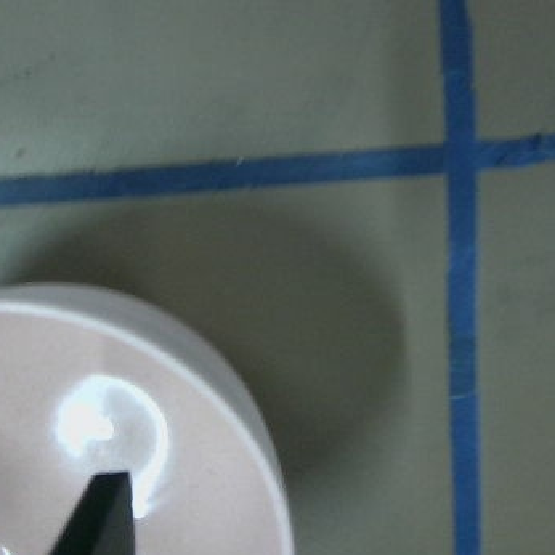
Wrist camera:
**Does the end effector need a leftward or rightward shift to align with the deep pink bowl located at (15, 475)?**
Left.

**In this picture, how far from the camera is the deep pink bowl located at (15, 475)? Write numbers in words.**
Eleven inches.

